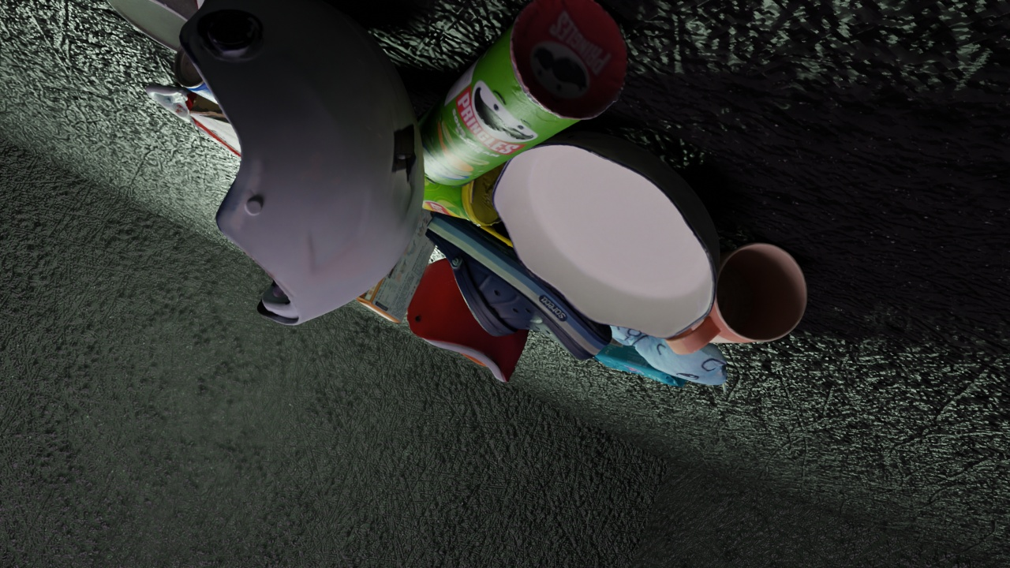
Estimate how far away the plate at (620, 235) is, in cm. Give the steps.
Opposite edges: (508, 235), (717, 236)
Real size across the line of sight ≈ 17.2 cm
Size in the image = √((717 - 508)² + (236 - 235)²) = 209 px
Focal length ≈ 720 px
Distance = focal length × real size / size in the image = 720 × 17.2 / 209 = 59.3 cm
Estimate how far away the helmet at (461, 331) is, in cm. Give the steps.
Opposite edges: (416, 289), (524, 347)
Real size across the line of sight ≈ 18.8 cm
Size in the image = √((524 - 416)² + (347 - 289)²) = 123 px
Distance = focal length × real size / size in the image = 720 × 18.8 / 123 = 110.0 cm
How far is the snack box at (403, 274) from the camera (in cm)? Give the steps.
Opposite edges: (429, 212), (360, 303)
Real size across the line of sight ≈ 14.6 cm
Size in the image = √((429 - 360)² + (303 - 212)²) = 114 px
Distance = focal length × real size / size in the image = 720 × 14.6 / 114 = 92.2 cm
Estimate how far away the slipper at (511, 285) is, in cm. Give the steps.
Opposite edges: (427, 226), (594, 357)
Real size across the line of sight ≈ 22.5 cm
Size in the image = √((594 - 427)² + (357 - 226)²) = 212 px
Distance = focal length × real size / size in the image = 720 × 22.5 / 212 = 76.4 cm
